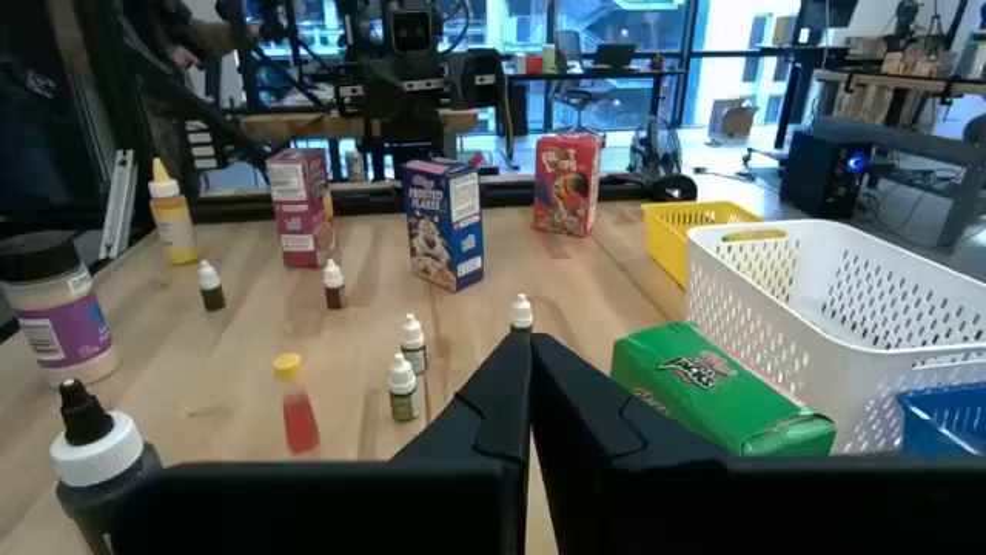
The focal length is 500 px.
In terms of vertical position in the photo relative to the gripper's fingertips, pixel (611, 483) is further down.
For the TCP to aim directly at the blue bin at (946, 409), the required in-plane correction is 9.6 inches to the right and 4.4 inches down.
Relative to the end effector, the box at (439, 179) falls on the left.
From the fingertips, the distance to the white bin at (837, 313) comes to 17.2 inches.
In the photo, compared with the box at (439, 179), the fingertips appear lower.
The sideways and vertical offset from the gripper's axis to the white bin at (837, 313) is 11.5 inches to the right and 5.1 inches down.
